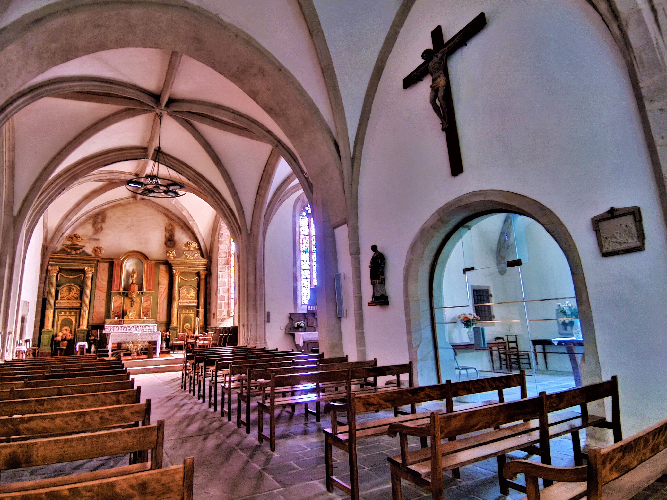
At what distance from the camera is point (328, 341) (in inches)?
322

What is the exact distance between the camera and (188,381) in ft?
31.7

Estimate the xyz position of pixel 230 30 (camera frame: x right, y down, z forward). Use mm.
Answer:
(-1775, -3751, 6893)

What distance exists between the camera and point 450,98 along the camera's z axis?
19.8 feet

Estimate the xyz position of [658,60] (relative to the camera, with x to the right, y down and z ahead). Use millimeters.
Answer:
(2823, -1654, 3723)

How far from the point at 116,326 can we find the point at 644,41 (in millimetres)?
16595

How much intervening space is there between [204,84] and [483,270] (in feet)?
24.9

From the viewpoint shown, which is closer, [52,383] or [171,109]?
[52,383]

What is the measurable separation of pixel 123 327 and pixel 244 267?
18.9 feet

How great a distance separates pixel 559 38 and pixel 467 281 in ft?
10.6

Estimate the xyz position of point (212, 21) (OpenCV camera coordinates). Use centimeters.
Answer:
(-204, -383, 675)

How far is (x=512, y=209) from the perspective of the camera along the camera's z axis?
17.4 ft

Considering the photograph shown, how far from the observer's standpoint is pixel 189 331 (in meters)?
19.4

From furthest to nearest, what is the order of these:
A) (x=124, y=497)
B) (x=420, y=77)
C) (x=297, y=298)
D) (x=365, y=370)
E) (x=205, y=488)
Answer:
(x=297, y=298) > (x=420, y=77) > (x=365, y=370) > (x=205, y=488) > (x=124, y=497)

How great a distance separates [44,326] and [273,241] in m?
11.1

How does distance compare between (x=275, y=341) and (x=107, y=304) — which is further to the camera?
(x=107, y=304)

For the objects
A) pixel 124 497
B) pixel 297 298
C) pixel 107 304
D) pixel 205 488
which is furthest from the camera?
pixel 107 304

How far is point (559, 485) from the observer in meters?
2.06

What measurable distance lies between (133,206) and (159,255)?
276 cm

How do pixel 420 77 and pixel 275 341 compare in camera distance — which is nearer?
pixel 420 77

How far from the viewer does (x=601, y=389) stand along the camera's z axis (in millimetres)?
3116

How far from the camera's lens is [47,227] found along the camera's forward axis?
54.2ft

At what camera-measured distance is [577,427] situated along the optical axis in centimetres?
312
